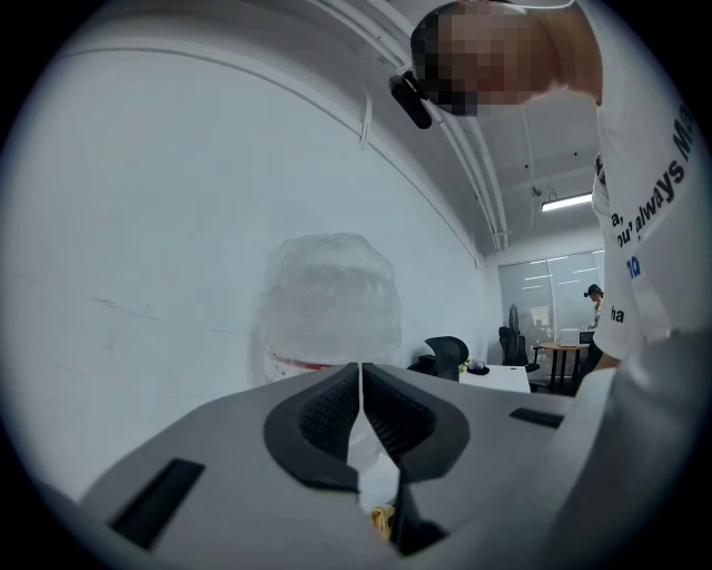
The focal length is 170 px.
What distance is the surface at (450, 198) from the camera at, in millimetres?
1782
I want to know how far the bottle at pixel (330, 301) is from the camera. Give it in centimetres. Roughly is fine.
21
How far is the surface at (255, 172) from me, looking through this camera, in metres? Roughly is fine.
0.38
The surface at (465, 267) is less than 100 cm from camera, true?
no
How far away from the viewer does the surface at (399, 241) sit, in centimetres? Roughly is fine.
83
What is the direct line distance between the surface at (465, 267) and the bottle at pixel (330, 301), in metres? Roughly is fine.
2.17
